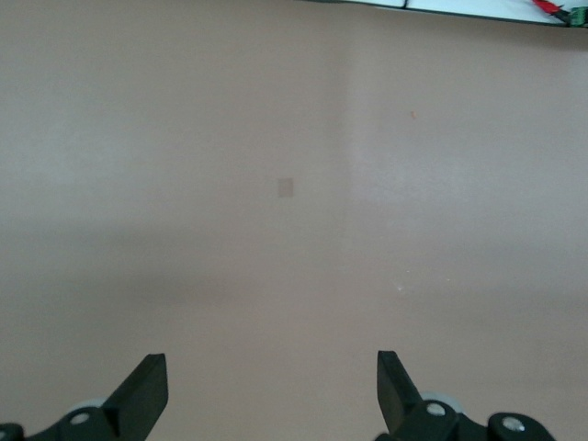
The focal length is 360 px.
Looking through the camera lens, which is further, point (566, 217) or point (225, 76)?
point (566, 217)

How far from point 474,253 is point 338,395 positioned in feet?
1.062

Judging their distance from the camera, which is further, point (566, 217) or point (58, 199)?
point (566, 217)

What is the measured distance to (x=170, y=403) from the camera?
1.863 feet

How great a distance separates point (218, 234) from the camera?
55.1 cm

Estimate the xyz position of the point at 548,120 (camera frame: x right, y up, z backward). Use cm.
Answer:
(40.5, 16.7, -56.9)

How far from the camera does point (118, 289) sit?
1.796ft

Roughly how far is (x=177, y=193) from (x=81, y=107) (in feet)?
0.613

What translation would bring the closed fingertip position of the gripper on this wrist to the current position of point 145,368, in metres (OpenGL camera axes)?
(-0.047, 0.008, 0.030)

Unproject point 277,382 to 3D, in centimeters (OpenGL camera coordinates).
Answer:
(-3.1, -25.7, -57.7)

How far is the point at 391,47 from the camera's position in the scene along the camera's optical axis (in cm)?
54.3

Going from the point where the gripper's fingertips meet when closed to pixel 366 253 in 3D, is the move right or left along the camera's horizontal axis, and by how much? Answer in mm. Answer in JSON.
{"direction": "right", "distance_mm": 121}

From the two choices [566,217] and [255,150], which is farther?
[566,217]

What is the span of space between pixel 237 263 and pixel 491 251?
0.413 m

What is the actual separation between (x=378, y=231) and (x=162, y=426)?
0.468 metres

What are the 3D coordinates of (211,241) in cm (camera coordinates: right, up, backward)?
(-13.1, -2.6, -55.1)

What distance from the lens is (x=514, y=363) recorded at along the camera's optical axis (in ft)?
1.970

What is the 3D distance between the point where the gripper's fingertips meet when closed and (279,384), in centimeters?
45.8

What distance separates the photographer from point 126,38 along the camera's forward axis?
0.518m

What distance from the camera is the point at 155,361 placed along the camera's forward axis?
14.2cm

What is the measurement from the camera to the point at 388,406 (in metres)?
0.132

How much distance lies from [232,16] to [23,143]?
0.362m

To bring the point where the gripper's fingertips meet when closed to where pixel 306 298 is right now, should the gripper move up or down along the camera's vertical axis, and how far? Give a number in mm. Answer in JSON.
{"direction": "down", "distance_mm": 55}

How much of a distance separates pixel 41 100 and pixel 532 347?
872 millimetres

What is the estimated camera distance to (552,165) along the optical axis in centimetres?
57.6
